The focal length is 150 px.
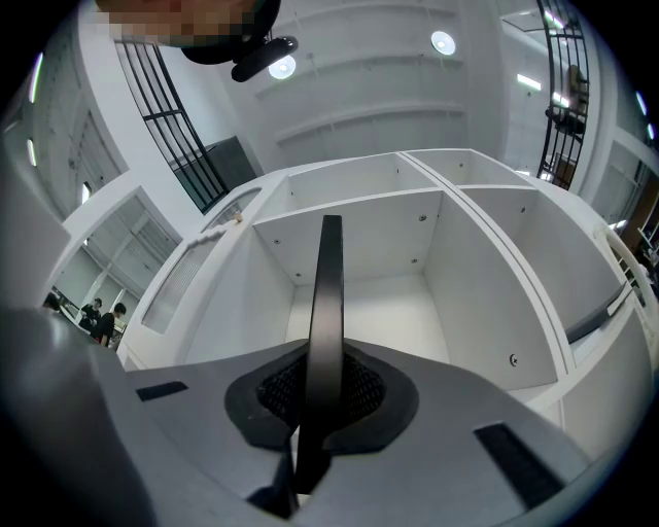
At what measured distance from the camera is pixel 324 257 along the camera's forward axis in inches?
4.24

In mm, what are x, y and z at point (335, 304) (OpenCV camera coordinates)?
(4, 27, 95)

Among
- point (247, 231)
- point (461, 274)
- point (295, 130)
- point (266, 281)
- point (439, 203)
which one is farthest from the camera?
point (295, 130)

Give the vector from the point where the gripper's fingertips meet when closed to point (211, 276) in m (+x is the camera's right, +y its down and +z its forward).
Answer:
(-0.177, -0.028, 0.104)

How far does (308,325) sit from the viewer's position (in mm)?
391

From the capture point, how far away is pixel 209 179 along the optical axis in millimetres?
1883

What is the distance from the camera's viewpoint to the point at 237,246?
0.878 ft

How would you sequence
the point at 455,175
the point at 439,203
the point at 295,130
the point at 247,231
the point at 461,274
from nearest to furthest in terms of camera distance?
the point at 461,274
the point at 439,203
the point at 247,231
the point at 455,175
the point at 295,130

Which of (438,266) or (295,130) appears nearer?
(438,266)

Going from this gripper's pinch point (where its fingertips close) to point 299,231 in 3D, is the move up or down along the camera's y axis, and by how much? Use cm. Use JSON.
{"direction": "up", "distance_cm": 11.6}

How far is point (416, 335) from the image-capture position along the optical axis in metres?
0.301

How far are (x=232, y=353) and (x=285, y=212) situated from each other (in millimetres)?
415

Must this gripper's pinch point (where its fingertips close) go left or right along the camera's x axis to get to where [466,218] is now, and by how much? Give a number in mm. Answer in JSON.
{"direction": "right", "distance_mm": 212}

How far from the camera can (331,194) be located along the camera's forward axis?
0.569 m

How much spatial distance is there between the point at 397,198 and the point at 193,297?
375 millimetres

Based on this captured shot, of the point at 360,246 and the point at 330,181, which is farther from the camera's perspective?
the point at 330,181

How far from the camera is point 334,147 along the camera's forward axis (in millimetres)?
2766

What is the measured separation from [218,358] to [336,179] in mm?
597

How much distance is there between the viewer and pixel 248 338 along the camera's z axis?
25.6 cm

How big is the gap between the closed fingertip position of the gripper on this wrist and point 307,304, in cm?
34.0

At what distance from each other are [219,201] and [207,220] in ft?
7.259

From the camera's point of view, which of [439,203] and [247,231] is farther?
[247,231]

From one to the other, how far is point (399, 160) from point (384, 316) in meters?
0.476

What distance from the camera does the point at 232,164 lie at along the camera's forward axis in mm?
2497

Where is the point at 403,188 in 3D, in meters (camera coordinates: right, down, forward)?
(0.246, -0.237, 0.456)

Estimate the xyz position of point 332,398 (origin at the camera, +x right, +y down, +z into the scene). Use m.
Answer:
(0.002, 0.074, 0.067)

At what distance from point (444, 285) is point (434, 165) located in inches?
17.46
